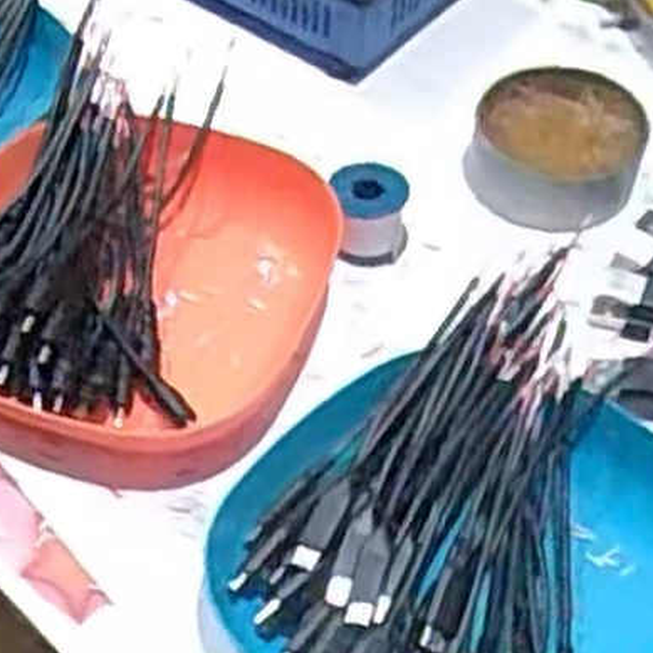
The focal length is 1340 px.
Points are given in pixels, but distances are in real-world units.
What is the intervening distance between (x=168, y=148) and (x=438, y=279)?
0.113 m

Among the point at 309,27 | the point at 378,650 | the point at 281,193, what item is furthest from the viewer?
the point at 309,27

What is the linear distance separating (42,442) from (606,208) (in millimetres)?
223

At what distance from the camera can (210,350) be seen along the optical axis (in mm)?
470

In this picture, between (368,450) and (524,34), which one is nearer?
(368,450)

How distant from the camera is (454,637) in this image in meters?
0.389

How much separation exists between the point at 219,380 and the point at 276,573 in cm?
9.0

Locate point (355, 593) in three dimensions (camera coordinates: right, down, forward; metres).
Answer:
(0.008, 0.077, 0.384)

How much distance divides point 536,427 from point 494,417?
0.045 ft

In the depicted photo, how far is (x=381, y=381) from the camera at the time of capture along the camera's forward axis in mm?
433

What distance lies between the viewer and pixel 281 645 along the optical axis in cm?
38.6

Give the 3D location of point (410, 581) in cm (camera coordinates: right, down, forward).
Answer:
(2.5, 7.5, 39.4)

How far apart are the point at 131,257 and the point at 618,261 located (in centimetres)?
17.5

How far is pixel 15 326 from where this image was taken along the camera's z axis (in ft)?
1.541

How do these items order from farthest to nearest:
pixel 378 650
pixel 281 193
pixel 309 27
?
pixel 309 27
pixel 281 193
pixel 378 650

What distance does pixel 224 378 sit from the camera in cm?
46.4

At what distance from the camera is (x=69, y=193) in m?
0.490

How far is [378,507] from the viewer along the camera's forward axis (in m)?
0.400

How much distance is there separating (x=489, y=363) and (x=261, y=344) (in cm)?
8.7

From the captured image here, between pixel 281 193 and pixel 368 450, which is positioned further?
pixel 281 193

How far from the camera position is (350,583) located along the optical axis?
1.271ft

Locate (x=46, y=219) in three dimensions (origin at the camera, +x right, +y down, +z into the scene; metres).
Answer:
(-0.103, -0.039, 0.488)
